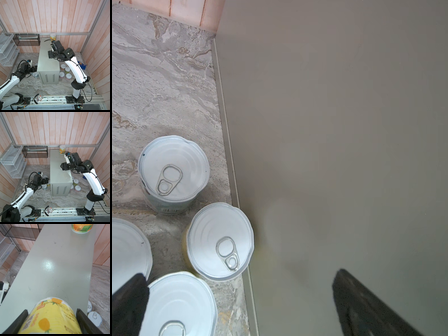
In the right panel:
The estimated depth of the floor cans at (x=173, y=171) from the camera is 188 mm.
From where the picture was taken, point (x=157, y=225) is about 210 mm away.
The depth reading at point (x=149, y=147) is 182 mm.
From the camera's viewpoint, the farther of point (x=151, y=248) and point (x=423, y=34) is point (x=151, y=248).
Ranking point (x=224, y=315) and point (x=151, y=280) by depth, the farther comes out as point (x=224, y=315).
